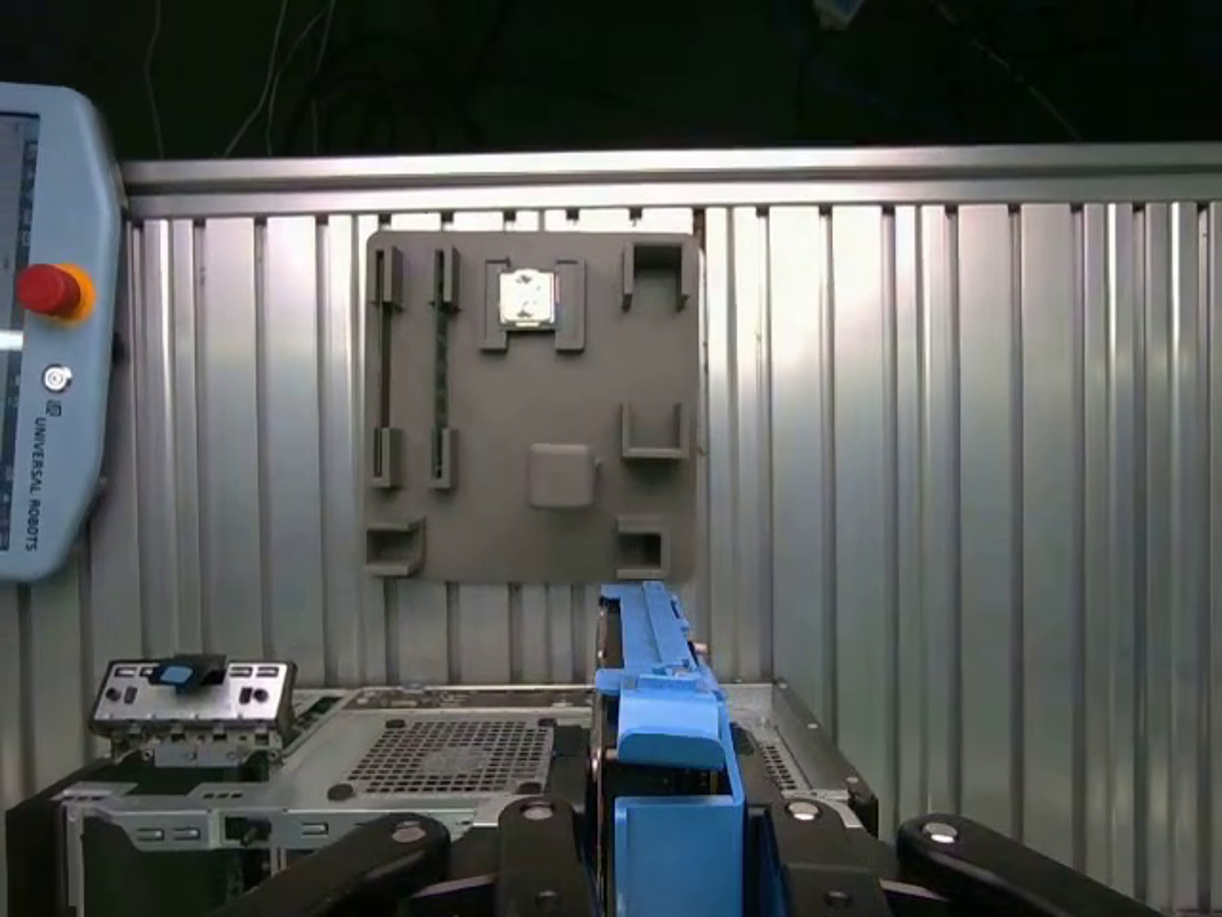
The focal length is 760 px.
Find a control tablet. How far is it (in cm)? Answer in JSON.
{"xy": [39, 327], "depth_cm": 44.2}
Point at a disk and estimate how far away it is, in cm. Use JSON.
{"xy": [659, 734], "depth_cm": 12.5}
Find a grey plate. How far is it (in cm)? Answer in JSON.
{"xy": [535, 402], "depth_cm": 46.9}
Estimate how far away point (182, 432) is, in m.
0.48
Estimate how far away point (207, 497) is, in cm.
48.1
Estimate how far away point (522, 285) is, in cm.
45.6
